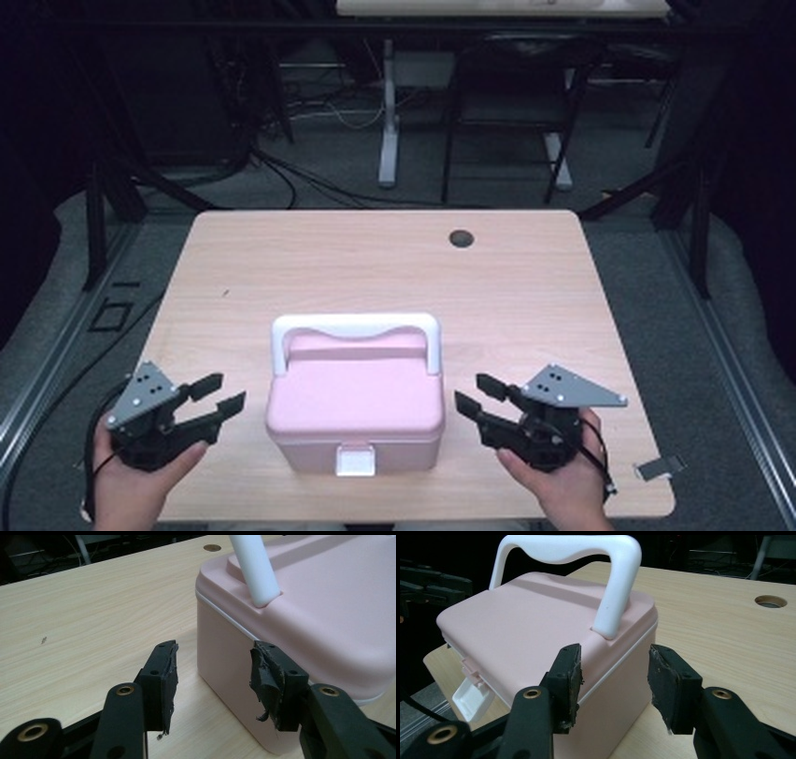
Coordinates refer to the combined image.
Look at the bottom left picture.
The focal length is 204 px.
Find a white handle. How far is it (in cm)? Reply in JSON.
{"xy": [254, 567], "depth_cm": 12.4}
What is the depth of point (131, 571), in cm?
45.9
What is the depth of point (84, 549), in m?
1.430
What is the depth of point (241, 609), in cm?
14.5
